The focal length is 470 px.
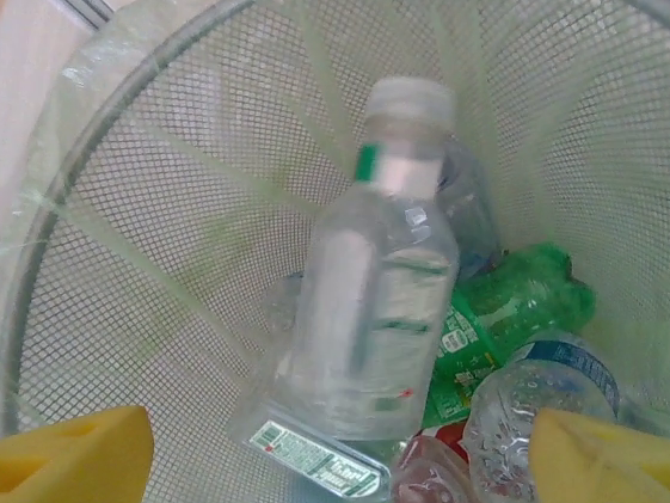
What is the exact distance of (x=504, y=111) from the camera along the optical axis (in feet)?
0.691

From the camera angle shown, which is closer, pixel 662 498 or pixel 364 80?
pixel 662 498

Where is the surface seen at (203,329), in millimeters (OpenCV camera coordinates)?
(-77, 46, 273)

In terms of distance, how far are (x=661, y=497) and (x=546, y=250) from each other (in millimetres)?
229

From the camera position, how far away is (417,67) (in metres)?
0.210

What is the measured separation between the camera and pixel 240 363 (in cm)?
29.8

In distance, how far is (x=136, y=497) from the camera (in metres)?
0.087

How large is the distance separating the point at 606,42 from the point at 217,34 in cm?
14.4

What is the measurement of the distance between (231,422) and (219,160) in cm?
14.9

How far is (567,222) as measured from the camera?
24.0 centimetres

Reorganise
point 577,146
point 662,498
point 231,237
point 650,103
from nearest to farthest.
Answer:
1. point 662,498
2. point 650,103
3. point 577,146
4. point 231,237

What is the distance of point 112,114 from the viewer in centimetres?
19.8

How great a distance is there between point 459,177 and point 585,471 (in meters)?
0.191

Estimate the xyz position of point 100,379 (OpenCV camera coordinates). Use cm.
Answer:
(-10.5, 5.7, 20.8)

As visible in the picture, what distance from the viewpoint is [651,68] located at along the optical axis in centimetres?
14.0

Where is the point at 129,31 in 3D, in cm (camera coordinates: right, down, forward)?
(-8.4, -8.9, 19.2)

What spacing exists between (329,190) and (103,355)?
0.514ft

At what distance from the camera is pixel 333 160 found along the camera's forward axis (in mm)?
273

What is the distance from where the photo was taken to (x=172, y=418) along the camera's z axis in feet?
0.773

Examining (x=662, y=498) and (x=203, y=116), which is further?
(x=203, y=116)

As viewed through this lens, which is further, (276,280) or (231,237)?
(276,280)

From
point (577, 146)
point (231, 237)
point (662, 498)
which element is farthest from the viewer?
point (231, 237)
